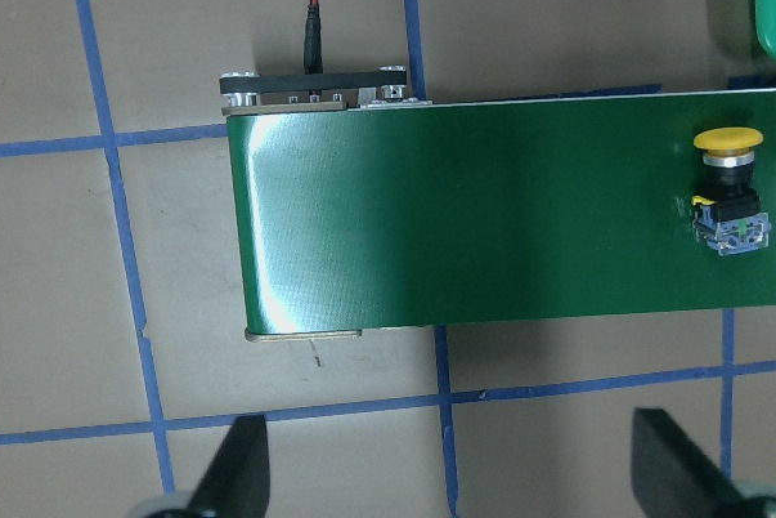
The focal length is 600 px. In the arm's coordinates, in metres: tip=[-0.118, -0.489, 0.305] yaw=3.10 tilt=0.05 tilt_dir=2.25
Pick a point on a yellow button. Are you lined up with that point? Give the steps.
Yellow button: at (725, 138)
Going straight down, the gripper lands at: (407, 241)
Gap right in the image ≈ 0.203 m
Gap up in the image ≈ 0.066 m
Image right, in the arm's axes = (cos(yaw), sin(yaw)) = (cos(3.10), sin(3.10)) = (-0.999, 0.042)
Image up, in the arm's axes = (-sin(yaw), cos(yaw)) = (-0.042, -0.999)
Move = gap right × image right + gap up × image up = 0.203 × (-0.999, 0.042) + 0.066 × (-0.042, -0.999) = (-0.206, -0.057) m
Target = tip + move = (-0.118, -0.489) + (-0.206, -0.057) = (-0.324, -0.546) m
Length of the move = √((-0.206)² + (-0.057)²) = 0.214 m
Lined up (within 0.02 m)? 0.214 ≥ 0.02, so no
